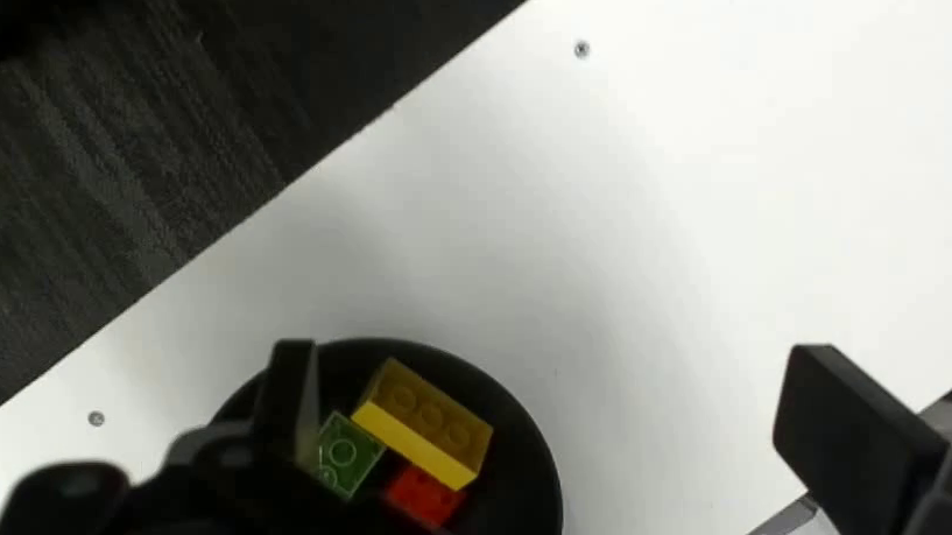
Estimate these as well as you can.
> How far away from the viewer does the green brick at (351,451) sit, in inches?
approx. 16.4 inches
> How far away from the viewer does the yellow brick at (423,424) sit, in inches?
approx. 15.1 inches
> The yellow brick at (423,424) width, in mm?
approx. 34 millimeters
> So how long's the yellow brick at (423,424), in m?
approx. 0.063 meters
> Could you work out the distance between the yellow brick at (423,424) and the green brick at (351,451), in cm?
approx. 5.0 centimeters
